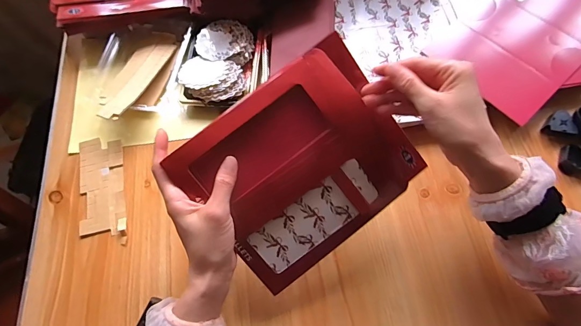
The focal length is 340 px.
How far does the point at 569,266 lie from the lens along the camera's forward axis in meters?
0.302

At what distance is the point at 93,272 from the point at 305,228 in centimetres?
28.6

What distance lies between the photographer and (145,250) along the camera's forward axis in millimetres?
446

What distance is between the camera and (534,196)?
304mm

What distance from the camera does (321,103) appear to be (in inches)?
13.77

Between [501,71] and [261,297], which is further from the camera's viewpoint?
[501,71]

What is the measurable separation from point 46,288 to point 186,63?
36.2 cm

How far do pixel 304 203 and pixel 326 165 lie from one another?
0.048 metres

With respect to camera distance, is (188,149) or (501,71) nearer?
(188,149)

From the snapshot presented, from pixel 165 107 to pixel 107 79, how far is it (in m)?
0.105

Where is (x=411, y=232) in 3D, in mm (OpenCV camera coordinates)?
(154, 89, 436)

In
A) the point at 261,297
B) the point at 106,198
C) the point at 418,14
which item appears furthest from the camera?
the point at 418,14

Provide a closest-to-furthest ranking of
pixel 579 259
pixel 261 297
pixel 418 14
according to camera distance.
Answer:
pixel 579 259 < pixel 261 297 < pixel 418 14

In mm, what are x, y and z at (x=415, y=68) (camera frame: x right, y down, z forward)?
(127, -96, 344)

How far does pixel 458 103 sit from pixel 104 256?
457 millimetres

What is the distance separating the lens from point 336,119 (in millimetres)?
351

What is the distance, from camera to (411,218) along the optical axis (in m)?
0.444

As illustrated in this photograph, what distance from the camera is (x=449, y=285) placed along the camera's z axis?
1.338 feet

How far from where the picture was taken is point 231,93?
506 millimetres

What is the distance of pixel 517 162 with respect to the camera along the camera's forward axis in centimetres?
32.5

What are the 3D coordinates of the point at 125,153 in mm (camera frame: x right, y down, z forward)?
(-243, -14, 502)

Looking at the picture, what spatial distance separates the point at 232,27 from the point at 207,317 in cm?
42.6

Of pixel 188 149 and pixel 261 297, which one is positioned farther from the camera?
pixel 261 297
